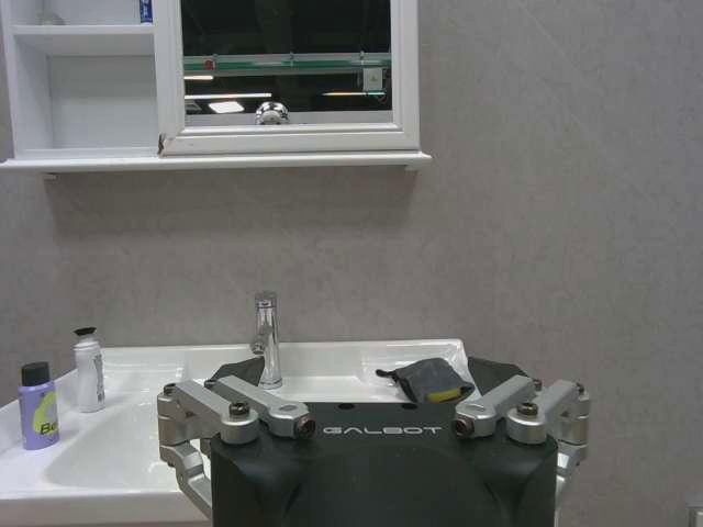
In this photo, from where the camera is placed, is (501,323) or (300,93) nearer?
(300,93)

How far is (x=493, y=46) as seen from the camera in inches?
34.95

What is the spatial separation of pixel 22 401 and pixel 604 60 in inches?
48.15

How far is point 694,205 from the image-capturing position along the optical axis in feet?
3.028

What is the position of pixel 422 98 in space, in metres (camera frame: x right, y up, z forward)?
(0.158, 0.350, 0.892)

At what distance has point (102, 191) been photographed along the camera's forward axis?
89.6 centimetres

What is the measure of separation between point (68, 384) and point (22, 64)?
1.996ft

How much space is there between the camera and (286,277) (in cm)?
92.0

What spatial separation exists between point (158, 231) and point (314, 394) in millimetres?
472

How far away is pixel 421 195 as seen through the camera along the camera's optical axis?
2.991ft

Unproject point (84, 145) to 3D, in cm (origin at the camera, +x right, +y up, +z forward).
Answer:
(-54.4, 25.1, 88.4)

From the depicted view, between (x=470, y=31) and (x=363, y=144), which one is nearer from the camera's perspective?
(x=363, y=144)

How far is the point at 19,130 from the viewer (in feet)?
2.585

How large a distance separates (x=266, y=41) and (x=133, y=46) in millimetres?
270

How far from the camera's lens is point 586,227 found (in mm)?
924

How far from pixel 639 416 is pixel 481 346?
40.0 cm

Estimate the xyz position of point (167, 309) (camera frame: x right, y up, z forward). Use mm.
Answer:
(-384, -92, 920)

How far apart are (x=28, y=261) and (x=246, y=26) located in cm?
66.8

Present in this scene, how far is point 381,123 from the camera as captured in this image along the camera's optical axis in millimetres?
800

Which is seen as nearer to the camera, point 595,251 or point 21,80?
point 21,80

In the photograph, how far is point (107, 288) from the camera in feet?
2.999
